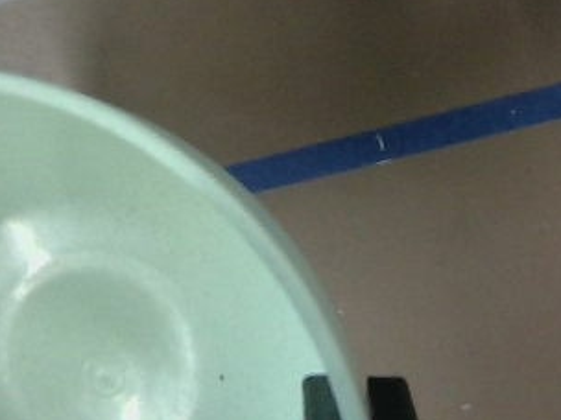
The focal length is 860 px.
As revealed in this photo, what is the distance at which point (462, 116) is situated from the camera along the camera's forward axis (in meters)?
0.234

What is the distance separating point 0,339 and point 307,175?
91 mm

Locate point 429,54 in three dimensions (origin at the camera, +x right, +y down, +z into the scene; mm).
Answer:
(40, -42, 228)

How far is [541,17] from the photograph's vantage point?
0.222 meters

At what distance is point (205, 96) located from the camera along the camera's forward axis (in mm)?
237

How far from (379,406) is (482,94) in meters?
0.112

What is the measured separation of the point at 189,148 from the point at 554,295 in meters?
0.138

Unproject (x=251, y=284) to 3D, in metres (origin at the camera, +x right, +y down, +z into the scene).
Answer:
(-0.006, 0.016, 0.183)

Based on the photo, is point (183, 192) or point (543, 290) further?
point (543, 290)

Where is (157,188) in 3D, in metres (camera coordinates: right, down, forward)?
(-0.026, -0.005, 0.181)

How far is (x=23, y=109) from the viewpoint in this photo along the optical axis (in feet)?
0.568

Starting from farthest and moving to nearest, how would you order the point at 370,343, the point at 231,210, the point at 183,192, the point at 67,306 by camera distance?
1. the point at 370,343
2. the point at 67,306
3. the point at 183,192
4. the point at 231,210

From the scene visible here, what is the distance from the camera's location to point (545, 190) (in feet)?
0.790

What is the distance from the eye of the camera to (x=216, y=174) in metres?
0.160

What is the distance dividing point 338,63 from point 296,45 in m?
0.013

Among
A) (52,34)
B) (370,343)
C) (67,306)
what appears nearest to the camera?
(67,306)

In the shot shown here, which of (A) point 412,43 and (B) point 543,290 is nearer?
(A) point 412,43

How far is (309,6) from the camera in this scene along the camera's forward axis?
22.5cm

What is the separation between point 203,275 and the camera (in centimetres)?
19.2

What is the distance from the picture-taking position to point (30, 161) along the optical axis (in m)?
0.186

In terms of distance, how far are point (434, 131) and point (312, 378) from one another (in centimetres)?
9.9

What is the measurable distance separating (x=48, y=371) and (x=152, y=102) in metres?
0.076
